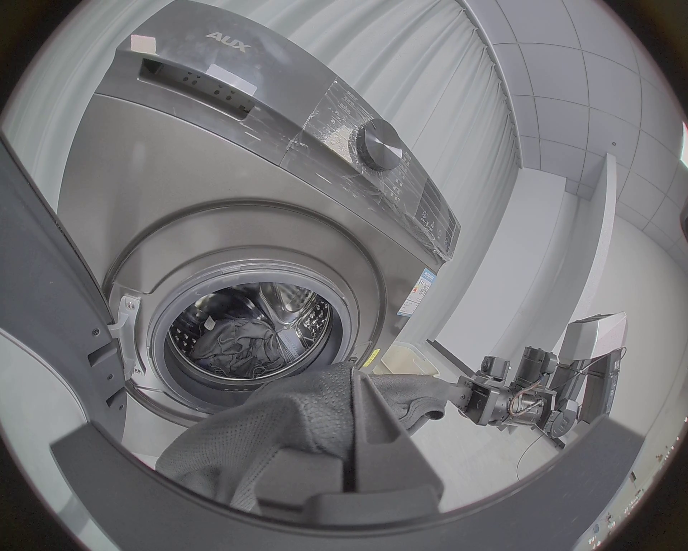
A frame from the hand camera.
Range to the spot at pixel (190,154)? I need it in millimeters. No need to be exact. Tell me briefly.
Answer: About 112 millimeters from the camera.
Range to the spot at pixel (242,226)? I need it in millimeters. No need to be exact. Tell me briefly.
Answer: Roughly 174 millimeters.
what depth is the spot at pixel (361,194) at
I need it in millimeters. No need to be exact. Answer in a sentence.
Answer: The depth is 209 millimeters.
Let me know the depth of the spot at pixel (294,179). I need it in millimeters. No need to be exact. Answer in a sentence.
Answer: The camera is 167 millimeters from the spot at pixel (294,179).
